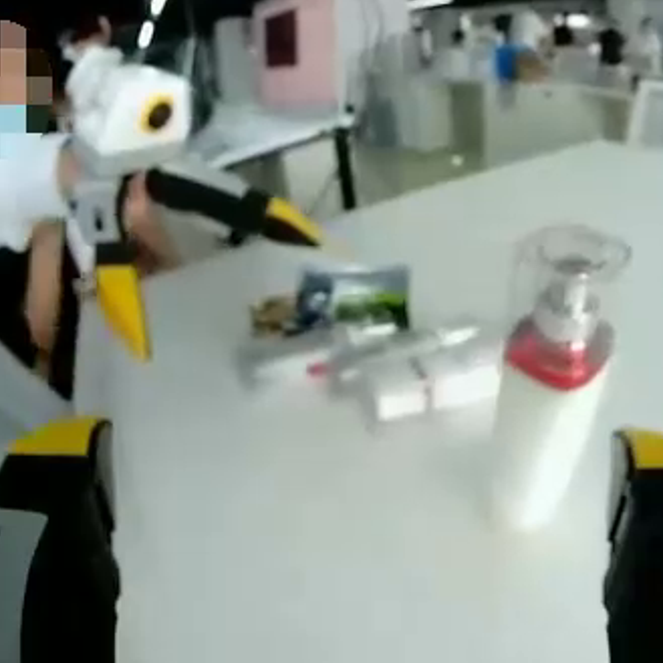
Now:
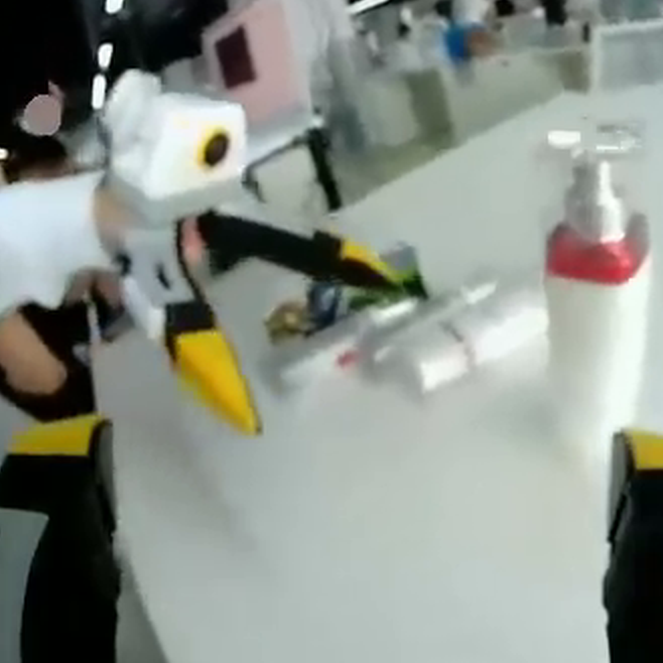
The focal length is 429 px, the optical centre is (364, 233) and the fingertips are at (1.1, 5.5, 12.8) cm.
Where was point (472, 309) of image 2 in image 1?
[445, 351]
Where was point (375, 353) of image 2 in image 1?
[344, 371]
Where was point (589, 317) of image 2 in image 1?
[535, 412]
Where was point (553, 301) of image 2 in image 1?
[505, 387]
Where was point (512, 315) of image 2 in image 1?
[481, 366]
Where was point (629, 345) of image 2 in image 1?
[568, 446]
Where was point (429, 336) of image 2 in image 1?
[396, 367]
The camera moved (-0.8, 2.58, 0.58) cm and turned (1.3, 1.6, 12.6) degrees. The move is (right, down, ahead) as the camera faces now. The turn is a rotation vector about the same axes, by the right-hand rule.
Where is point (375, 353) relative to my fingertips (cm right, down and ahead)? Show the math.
Match in image 1: (344, 371)
Lens distortion: too large to triangulate
Depth by eye ≈ 29.0 cm
Right of the camera ≈ 0.8 cm
Down from the camera ≈ 8.3 cm
From the fingertips = (right, down, depth) − fingertips = (0.8, 8.3, 29.0) − (1.1, 5.5, 12.8) = (-0.3, 2.8, 16.2) cm
Between the fingers? no
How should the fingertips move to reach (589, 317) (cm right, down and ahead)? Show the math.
Match in image 1: (535, 412)
Lens distortion: too large to triangulate
Depth by eye ≈ 14.3 cm
Right of the camera ≈ 8.5 cm
Down from the camera ≈ 3.1 cm
From the fingertips = (right, down, depth) − fingertips = (8.5, 3.1, 14.3) − (1.1, 5.5, 12.8) = (7.4, -2.4, 1.5) cm
Between the fingers? no
